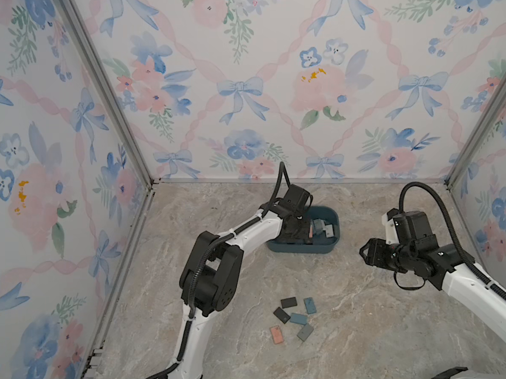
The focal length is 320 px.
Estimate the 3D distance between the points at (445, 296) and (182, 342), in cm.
74.6
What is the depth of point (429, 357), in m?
0.83
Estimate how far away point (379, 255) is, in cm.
74.0
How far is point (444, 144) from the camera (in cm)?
113.3
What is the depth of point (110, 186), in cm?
101.7
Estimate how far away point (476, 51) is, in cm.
88.7
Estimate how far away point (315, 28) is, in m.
0.85
